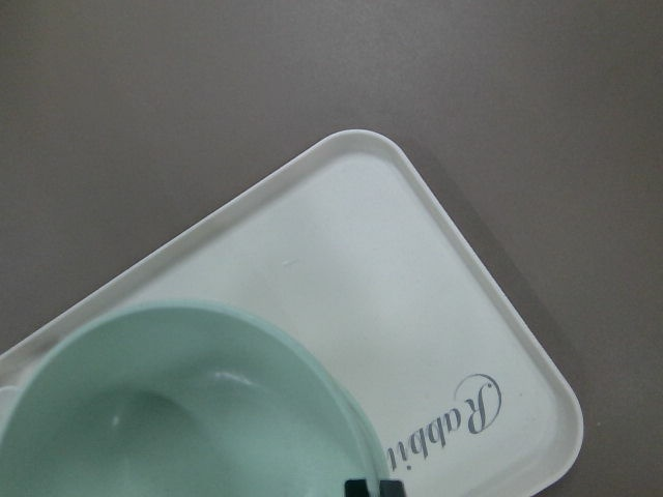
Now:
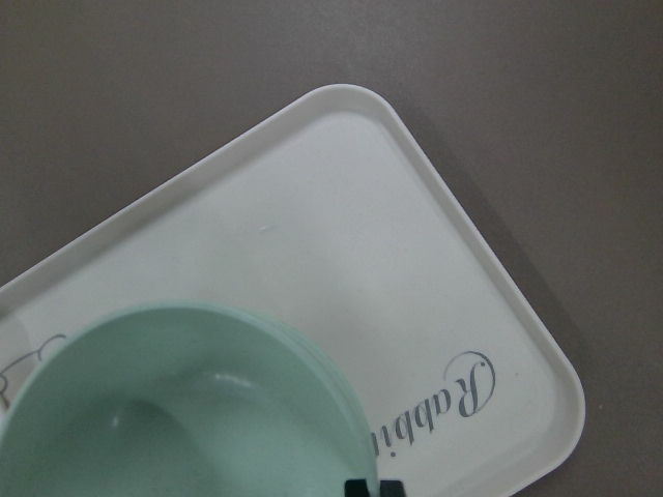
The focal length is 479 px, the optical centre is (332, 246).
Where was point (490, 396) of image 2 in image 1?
[497, 414]
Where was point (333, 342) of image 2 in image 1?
[352, 366]
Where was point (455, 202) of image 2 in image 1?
[461, 238]
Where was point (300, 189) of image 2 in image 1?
[320, 226]
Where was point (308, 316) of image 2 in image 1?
[329, 342]
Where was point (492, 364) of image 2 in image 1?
[498, 386]
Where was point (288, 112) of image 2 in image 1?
[307, 156]
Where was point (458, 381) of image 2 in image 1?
[467, 401]
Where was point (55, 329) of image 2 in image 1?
hidden
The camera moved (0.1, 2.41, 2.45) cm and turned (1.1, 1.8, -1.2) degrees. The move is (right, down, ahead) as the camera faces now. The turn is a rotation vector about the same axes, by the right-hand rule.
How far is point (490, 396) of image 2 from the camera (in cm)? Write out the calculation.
Same point in image 1: (497, 414)
Lens distortion: small
With the camera's turn undone = (497, 414) rotated by (-1.1, -1.8, 1.2) degrees = (478, 426)
Shift in y = 426 − 396 = 30 px
Pixels from centre = 426 − 246 = 180 px
Depth = (focal length × move down − pixels from centre × move ahead) ÷ shift = (479 × 2.41 − 180 × 2.45) ÷ 30 = (1154.39 − 441) ÷ 30 = 713.39 ÷ 30 = 23.8 cm
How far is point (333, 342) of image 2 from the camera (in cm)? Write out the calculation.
Same point in image 1: (352, 366)
Lens distortion: small
With the camera's turn undone = (352, 366) rotated by (-1.1, -1.8, 1.2) degrees = (334, 376)
Shift in y = 376 − 342 = 34 px
Pixels from centre = 376 − 246 = 130 px
Depth = (focal length × move down − pixels from centre × move ahead) ÷ shift = (479 × 2.41 − 130 × 2.45) ÷ 34 = (1154.39 − 318.5) ÷ 34 = 835.89 ÷ 34 = 24.6 cm
